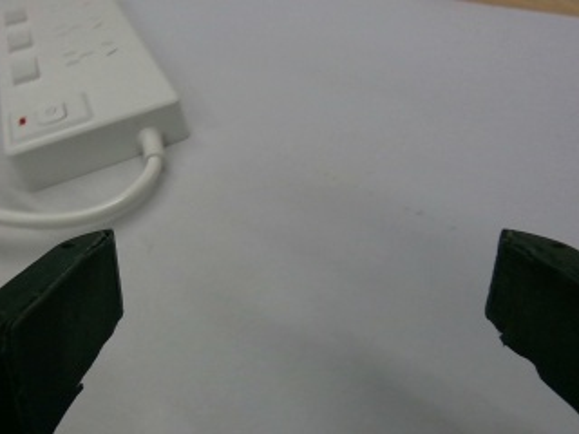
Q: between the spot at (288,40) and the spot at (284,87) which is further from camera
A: The spot at (288,40)
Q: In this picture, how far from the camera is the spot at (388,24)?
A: 299 mm
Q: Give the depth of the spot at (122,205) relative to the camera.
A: 168 mm
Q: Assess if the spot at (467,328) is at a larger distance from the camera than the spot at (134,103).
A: No
